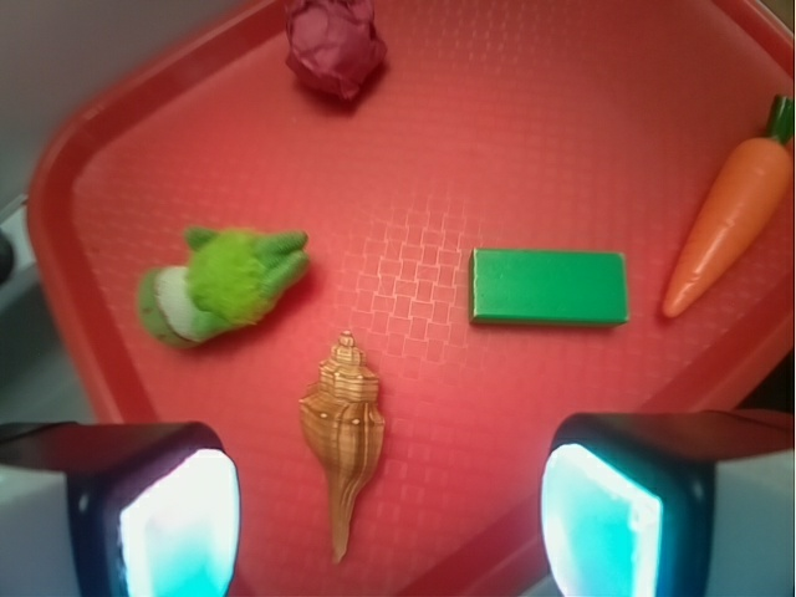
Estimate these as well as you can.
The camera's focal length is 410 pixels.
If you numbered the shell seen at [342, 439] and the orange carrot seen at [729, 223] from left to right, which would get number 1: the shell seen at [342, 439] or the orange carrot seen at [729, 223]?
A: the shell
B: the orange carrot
A
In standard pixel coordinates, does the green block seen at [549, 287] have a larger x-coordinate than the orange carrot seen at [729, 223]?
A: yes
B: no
B
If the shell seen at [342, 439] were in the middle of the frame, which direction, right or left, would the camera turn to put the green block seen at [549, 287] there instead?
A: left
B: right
B
